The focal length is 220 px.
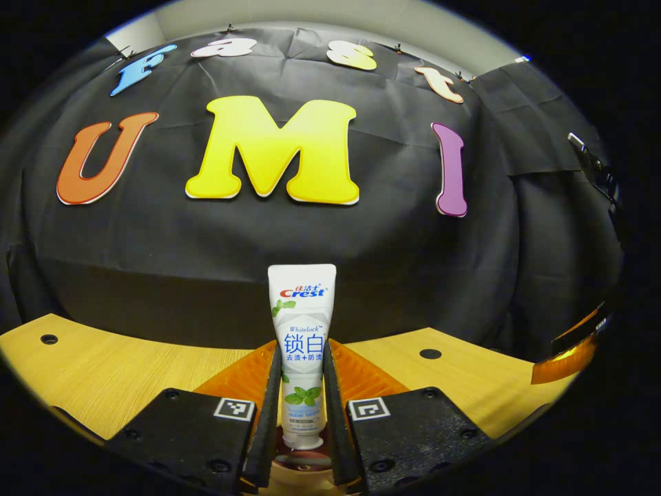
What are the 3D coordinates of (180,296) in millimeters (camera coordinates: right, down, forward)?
(-261, 98, 310)

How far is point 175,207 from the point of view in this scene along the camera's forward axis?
0.327 m

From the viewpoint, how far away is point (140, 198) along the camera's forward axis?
29.6cm

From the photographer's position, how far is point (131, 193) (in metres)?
0.287

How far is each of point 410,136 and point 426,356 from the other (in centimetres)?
63.3

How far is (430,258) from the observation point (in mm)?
538

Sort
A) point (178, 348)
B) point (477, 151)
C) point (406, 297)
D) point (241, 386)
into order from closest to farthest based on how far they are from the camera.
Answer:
point (241, 386) → point (178, 348) → point (406, 297) → point (477, 151)

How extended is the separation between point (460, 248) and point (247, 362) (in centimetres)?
65.6

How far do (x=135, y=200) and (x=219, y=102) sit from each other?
0.325 meters

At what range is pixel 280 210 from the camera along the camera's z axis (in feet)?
1.306

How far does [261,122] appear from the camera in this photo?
393 millimetres

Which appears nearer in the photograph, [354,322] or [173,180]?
[173,180]

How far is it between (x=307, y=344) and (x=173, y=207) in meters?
0.377

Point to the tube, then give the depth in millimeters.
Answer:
[301,344], 125 millimeters

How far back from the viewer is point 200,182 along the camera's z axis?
350 millimetres

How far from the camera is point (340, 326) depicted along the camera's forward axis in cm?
43.1

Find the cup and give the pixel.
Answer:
(298, 460)

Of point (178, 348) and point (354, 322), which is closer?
point (178, 348)

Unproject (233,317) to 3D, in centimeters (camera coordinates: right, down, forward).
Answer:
(-17.2, 14.4, 34.7)
